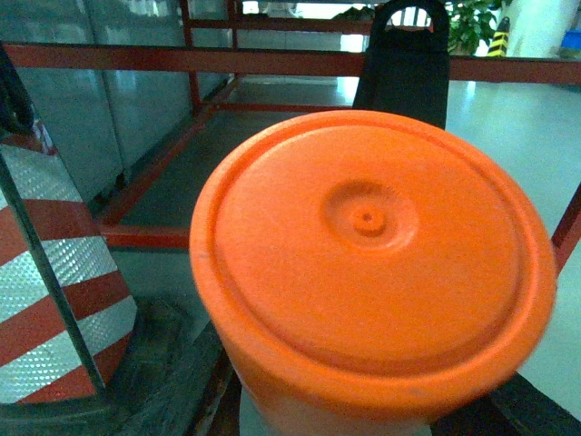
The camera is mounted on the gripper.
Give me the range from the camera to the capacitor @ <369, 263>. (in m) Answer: 0.060
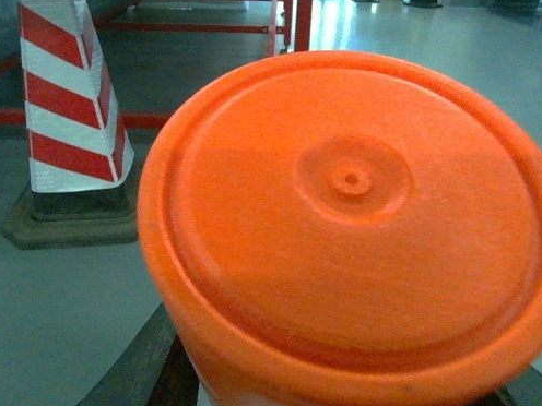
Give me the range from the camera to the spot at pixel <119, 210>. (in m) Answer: 1.050
